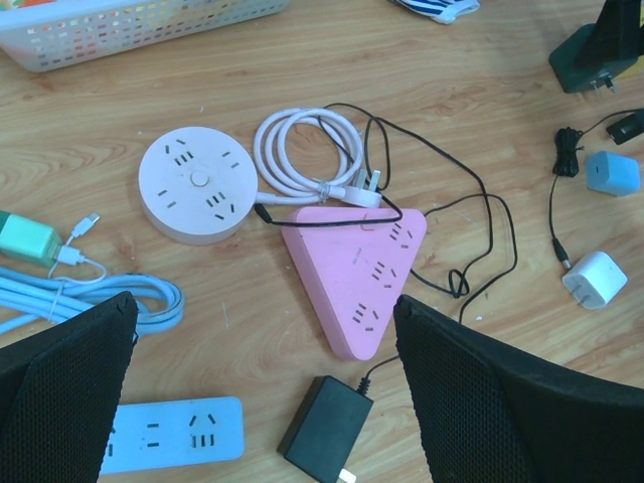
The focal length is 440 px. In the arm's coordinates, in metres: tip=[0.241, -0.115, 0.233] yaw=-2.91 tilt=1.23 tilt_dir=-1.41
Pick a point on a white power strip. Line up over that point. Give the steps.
White power strip: pixel (177, 433)
Where the gripper would land: (211, 359)
Gap right in the image ≈ -0.023 m
Gap up in the image ≈ -0.055 m
Image right, in the arm's axes = (cos(yaw), sin(yaw)) = (cos(-2.91), sin(-2.91)) = (-0.973, -0.230)
Image up, in the arm's axes = (-sin(yaw), cos(yaw)) = (0.230, -0.973)
Move = gap right × image right + gap up × image up = -0.023 × (-0.973, -0.230) + (-0.055) × (0.230, -0.973) = (0.010, 0.059) m
Target = tip + move = (0.241, -0.115) + (0.010, 0.059) = (0.251, -0.056) m
Length of the move = √(0.010² + 0.059²) = 0.060 m
Lined up already (within 0.02 m)? 0.060 ≥ 0.02, so no
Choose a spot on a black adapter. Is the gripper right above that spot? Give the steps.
Black adapter: pixel (329, 420)
Where the gripper would land: (211, 359)
Gap right in the image ≈ 0.090 m
Gap up in the image ≈ -0.045 m
Image right, in the arm's axes = (cos(yaw), sin(yaw)) = (cos(-2.91), sin(-2.91)) = (-0.973, -0.230)
Image up, in the arm's axes = (-sin(yaw), cos(yaw)) = (0.230, -0.973)
Move = gap right × image right + gap up × image up = 0.090 × (-0.973, -0.230) + (-0.045) × (0.230, -0.973) = (-0.098, 0.023) m
Target = tip + move = (0.241, -0.115) + (-0.098, 0.023) = (0.143, -0.092) m
Length of the move = √((-0.098)² + 0.023²) = 0.101 m
Lined up (within 0.02 m)? 0.101 ≥ 0.02, so no
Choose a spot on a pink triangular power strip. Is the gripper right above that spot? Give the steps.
Pink triangular power strip: pixel (352, 261)
Where the gripper would land: (211, 359)
Gap right in the image ≈ 0.110 m
Gap up in the image ≈ 0.079 m
Image right, in the arm's axes = (cos(yaw), sin(yaw)) = (cos(-2.91), sin(-2.91)) = (-0.973, -0.230)
Image up, in the arm's axes = (-sin(yaw), cos(yaw)) = (0.230, -0.973)
Move = gap right × image right + gap up × image up = 0.110 × (-0.973, -0.230) + 0.079 × (0.230, -0.973) = (-0.089, -0.102) m
Target = tip + move = (0.241, -0.115) + (-0.089, -0.102) = (0.152, -0.217) m
Length of the move = √((-0.089)² + (-0.102)²) = 0.135 m
Lined up (within 0.02 m)? 0.135 ≥ 0.02, so no
